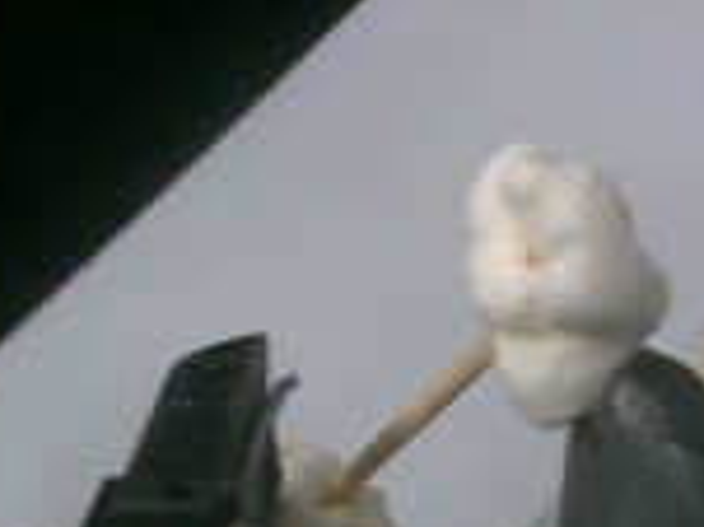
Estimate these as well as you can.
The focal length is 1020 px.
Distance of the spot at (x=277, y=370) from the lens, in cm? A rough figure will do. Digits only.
35
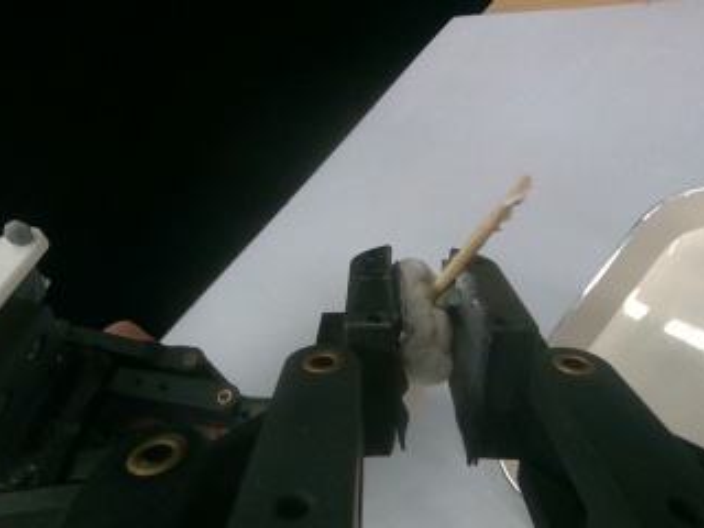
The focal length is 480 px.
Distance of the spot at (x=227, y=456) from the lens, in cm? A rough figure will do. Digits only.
6
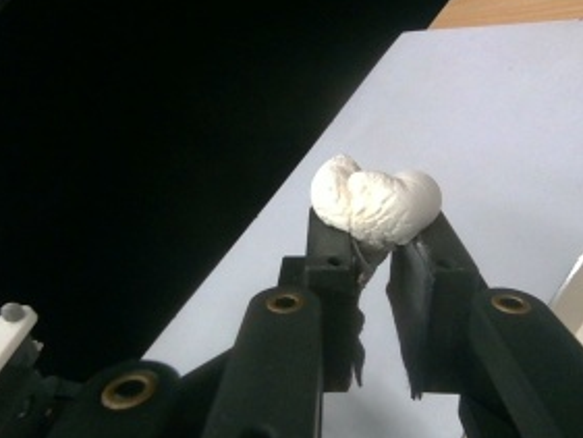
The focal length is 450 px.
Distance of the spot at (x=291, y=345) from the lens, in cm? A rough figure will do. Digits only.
6
